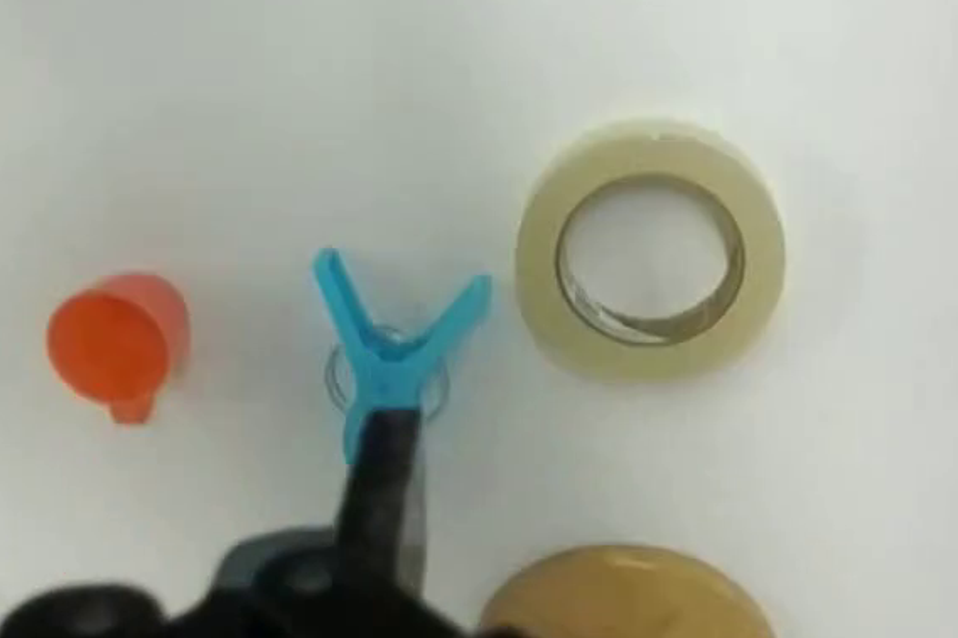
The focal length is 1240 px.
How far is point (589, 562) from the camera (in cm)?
61.1
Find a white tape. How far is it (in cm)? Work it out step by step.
Position in the image: (542, 264)
Opposite edges: (515, 251), (786, 251)
Span in pixels = 786 − 515 = 271 px
True span ≈ 11.7 cm
Distance = focal length × true span ÷ span in pixels = 1240 × 11.7 ÷ 271 = 53.5 cm
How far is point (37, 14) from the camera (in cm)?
53.4
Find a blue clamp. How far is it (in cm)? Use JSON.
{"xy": [392, 365], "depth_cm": 56.7}
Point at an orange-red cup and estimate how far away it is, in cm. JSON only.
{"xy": [115, 341], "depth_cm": 55.5}
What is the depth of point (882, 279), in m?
0.549
